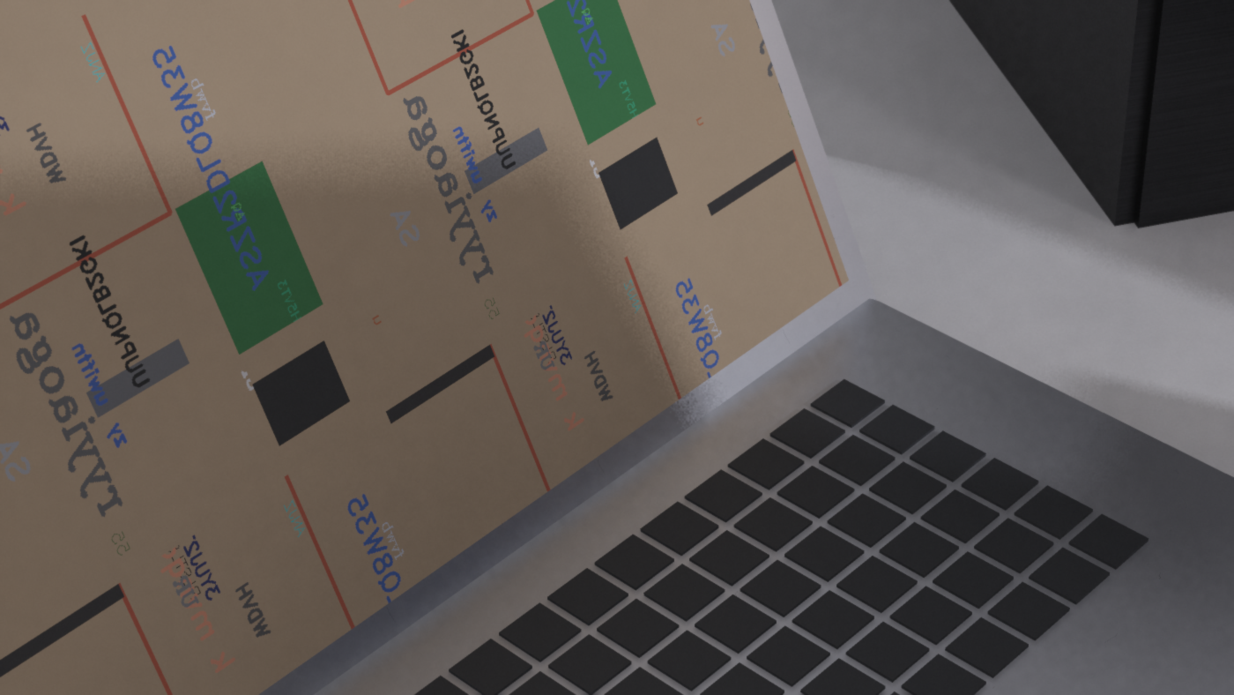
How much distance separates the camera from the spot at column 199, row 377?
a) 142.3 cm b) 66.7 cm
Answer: b
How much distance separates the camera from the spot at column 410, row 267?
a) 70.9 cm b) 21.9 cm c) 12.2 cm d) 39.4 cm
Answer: a
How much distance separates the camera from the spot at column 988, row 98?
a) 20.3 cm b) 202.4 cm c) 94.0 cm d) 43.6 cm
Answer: c
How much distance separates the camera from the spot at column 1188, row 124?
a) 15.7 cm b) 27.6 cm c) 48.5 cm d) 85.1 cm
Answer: d
